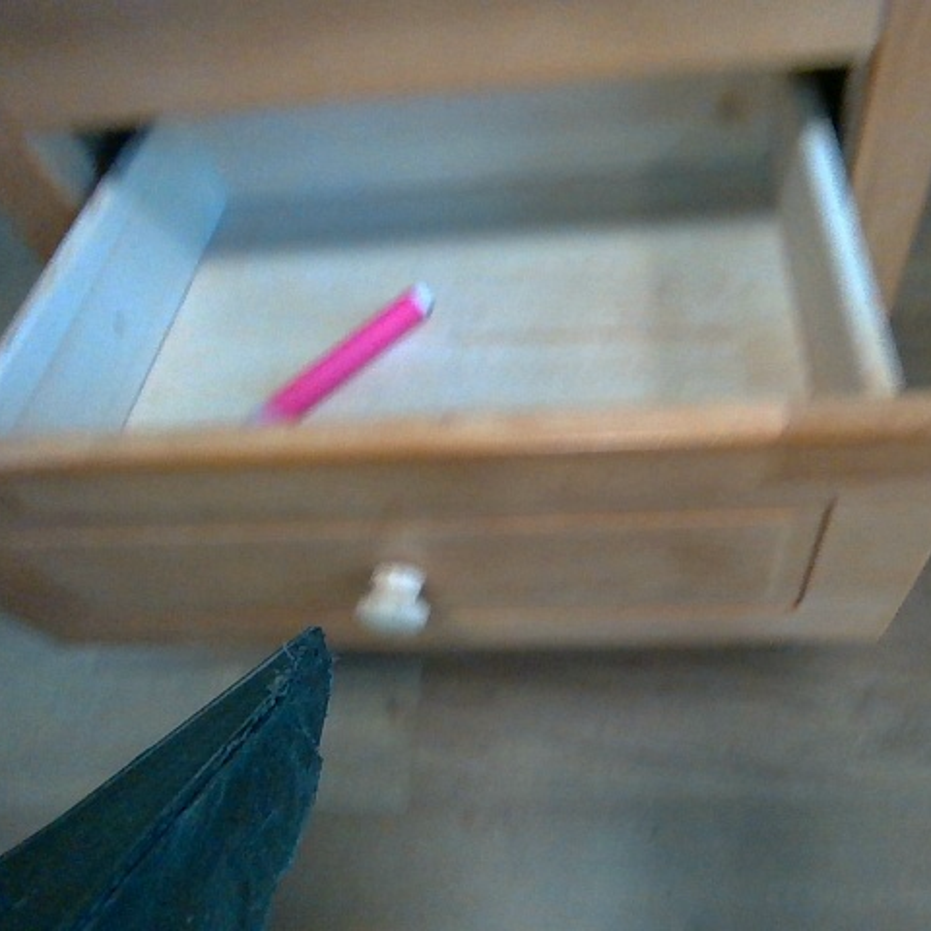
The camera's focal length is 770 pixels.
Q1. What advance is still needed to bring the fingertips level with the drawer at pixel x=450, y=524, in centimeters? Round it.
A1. 13

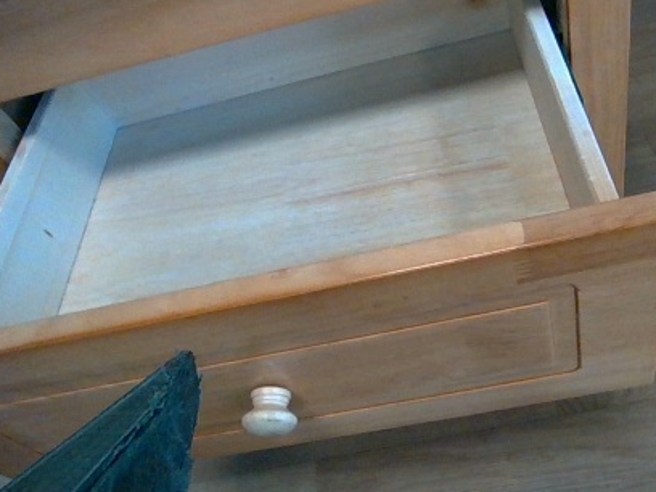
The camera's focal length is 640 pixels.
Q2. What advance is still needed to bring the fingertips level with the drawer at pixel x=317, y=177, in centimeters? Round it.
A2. 31

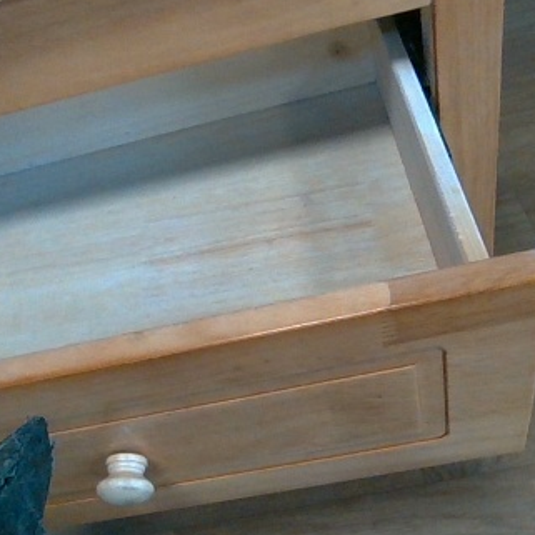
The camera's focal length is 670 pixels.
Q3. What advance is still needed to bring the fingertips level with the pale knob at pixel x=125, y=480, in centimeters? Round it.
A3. 13

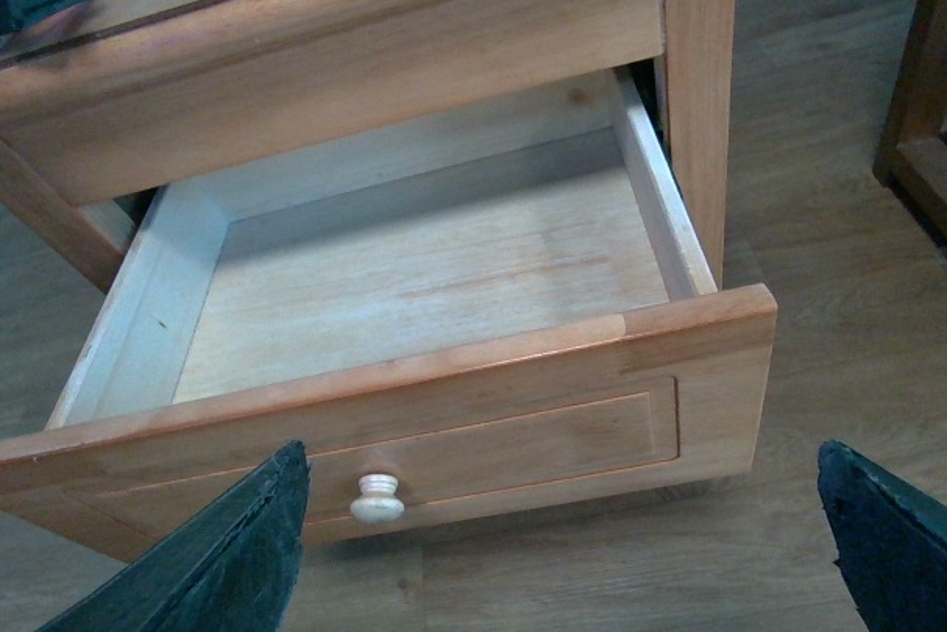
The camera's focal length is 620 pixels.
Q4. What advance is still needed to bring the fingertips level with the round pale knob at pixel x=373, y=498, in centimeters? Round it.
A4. 13

